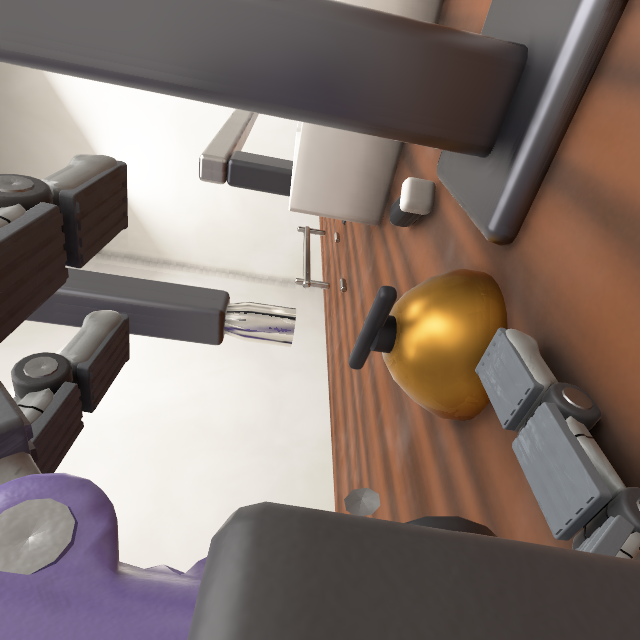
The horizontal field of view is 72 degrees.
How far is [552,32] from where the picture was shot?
0.156m

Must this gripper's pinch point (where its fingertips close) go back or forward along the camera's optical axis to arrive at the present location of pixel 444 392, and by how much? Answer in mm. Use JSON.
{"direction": "forward", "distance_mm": 34}

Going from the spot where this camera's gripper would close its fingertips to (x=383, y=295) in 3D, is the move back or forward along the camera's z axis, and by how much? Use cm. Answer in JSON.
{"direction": "forward", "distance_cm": 3.0}

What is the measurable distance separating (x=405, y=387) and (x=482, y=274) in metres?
0.062

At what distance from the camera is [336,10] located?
0.531 feet

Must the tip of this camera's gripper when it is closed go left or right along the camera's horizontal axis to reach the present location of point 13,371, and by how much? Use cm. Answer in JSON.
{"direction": "left", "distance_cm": 8.5}

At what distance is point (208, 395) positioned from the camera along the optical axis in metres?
1.800

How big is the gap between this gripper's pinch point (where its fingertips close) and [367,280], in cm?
30.4

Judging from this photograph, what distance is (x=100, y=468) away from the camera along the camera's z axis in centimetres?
145.0

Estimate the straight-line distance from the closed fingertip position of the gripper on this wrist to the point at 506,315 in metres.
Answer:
0.083

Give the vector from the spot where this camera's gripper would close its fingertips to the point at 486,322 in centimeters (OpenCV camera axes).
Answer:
(6.9, 0.4, 2.5)

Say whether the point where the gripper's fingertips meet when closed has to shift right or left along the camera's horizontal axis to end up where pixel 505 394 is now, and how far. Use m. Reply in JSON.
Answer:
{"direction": "right", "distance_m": 0.061}

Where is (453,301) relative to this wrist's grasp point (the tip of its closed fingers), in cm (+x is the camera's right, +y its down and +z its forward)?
(5.7, -0.5, 3.3)

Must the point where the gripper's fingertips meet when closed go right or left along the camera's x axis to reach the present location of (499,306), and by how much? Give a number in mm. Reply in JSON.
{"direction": "right", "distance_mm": 75}

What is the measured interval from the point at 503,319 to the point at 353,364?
0.250 ft

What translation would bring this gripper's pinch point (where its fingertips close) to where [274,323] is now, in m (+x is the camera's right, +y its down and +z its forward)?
(-0.025, 0.005, 0.100)

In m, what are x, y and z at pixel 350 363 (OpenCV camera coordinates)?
(0.016, 0.022, 0.226)

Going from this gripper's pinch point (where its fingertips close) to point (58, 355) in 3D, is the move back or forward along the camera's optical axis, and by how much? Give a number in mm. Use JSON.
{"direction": "back", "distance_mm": 22}

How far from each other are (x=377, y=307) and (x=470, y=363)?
1.74 inches

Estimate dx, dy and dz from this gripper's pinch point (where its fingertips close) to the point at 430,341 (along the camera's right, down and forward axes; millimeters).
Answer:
(47, 12, 32)
